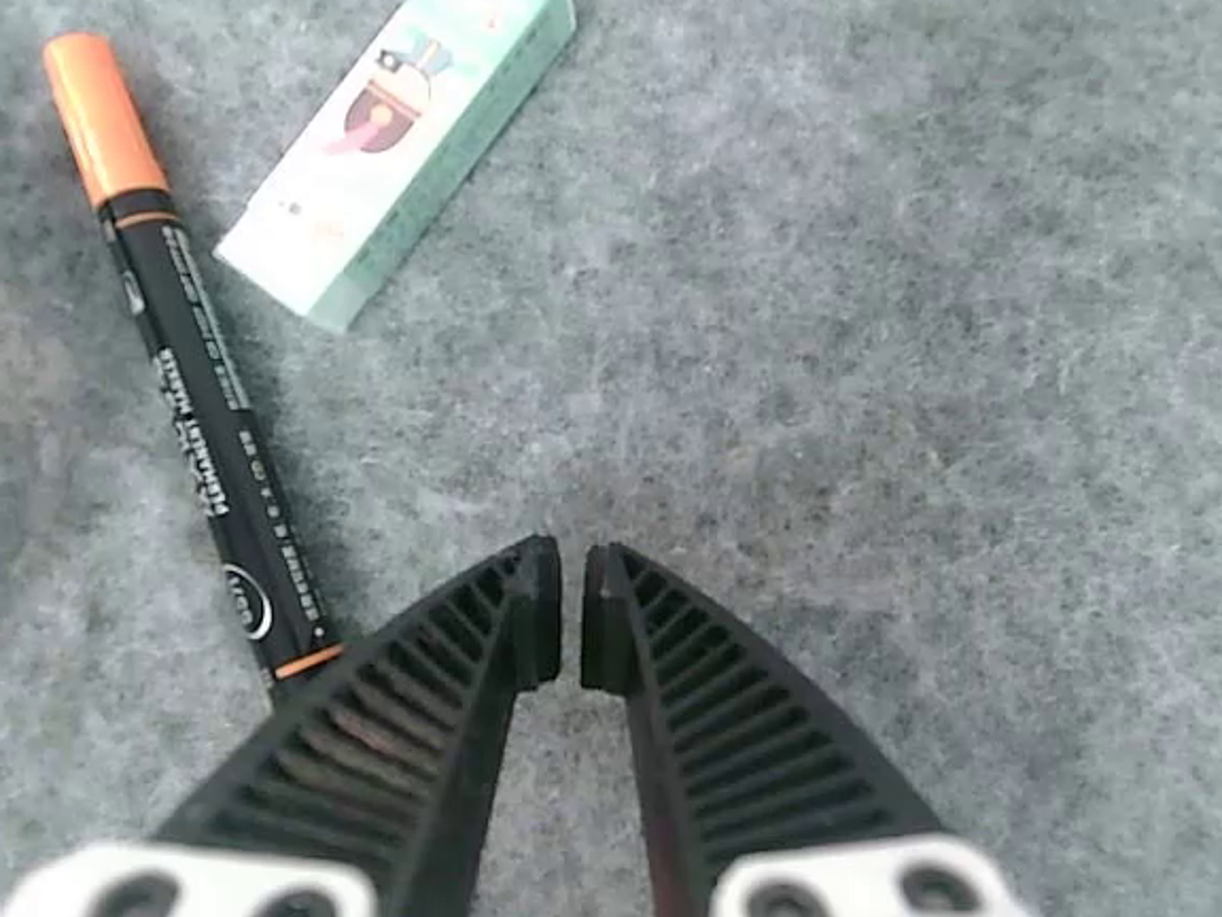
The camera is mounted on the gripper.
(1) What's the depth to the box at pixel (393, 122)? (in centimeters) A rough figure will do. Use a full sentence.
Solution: Along the camera's viewing axis, the box at pixel (393, 122) is 14 centimeters out.
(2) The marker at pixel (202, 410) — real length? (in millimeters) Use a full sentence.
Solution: In real life, the marker at pixel (202, 410) is about 100 millimeters long.
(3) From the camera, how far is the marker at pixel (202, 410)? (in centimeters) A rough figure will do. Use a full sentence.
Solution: The marker at pixel (202, 410) has a depth from the camera of 14 centimeters.
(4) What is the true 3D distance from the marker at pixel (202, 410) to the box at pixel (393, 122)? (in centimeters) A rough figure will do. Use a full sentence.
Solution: The Euclidean distance from the marker at pixel (202, 410) to the box at pixel (393, 122) measures 5 centimeters.
